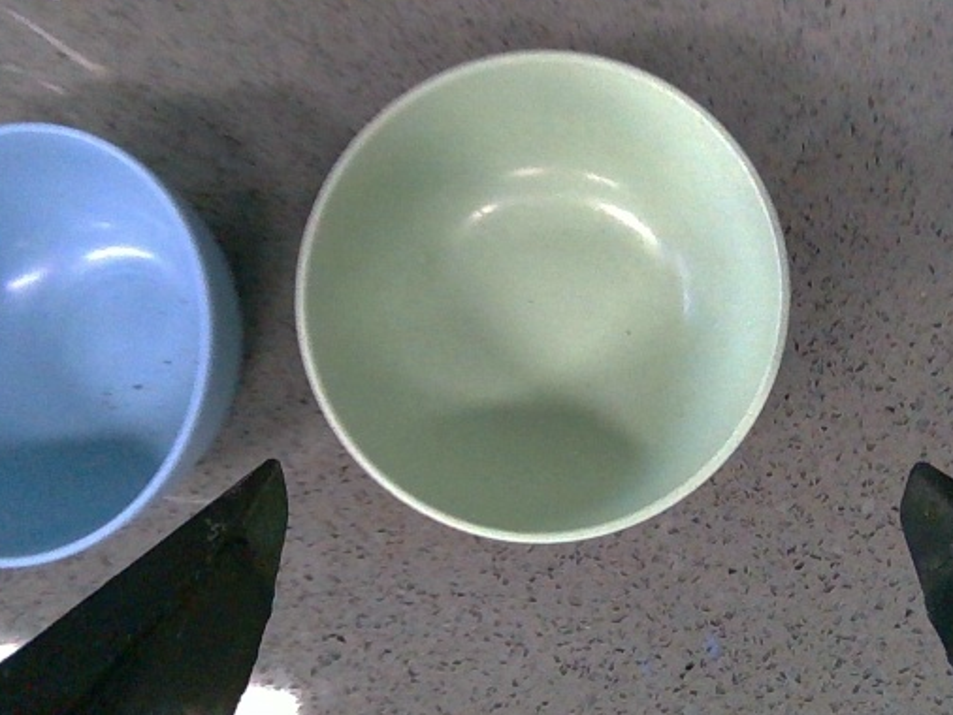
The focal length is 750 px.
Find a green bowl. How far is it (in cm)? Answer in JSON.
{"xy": [545, 292], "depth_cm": 25.2}
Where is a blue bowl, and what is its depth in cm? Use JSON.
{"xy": [76, 330], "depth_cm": 27.2}
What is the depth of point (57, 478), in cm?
25.2
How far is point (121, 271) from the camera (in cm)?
27.3
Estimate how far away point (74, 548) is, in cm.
21.1
